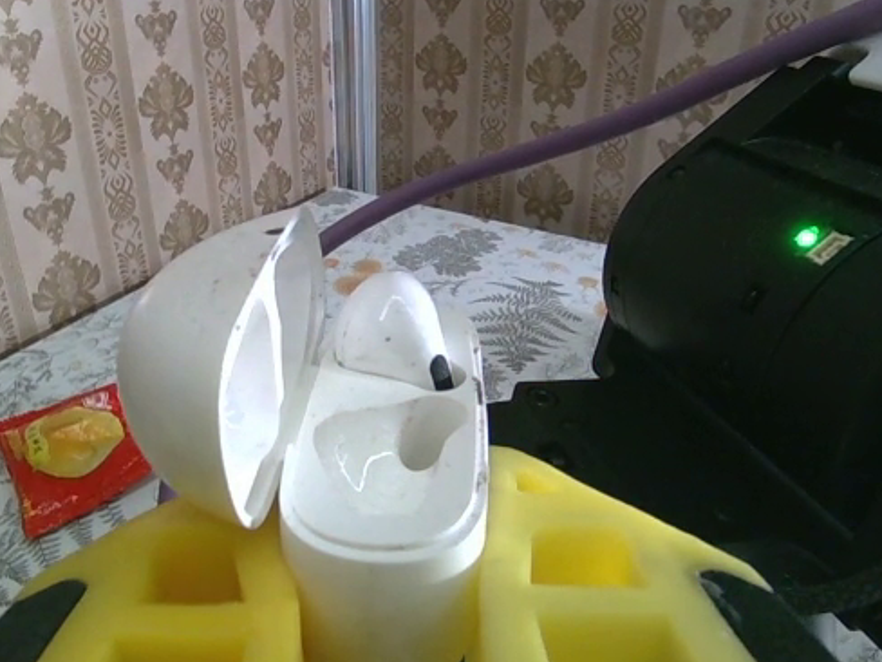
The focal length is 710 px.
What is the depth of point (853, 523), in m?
0.113
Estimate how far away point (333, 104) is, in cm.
90.2
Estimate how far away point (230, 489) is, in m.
0.061
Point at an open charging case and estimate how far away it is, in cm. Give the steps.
Location: (382, 500)
Endpoints: (190, 248), (471, 588)
Apparent size = sqrt((471 - 190)^2 + (588 - 248)^2) = 441 px
Actual size: about 4.5 cm
Depth = focal length * actual size / apparent size = 710 * 4.5 / 441 = 7.2 cm
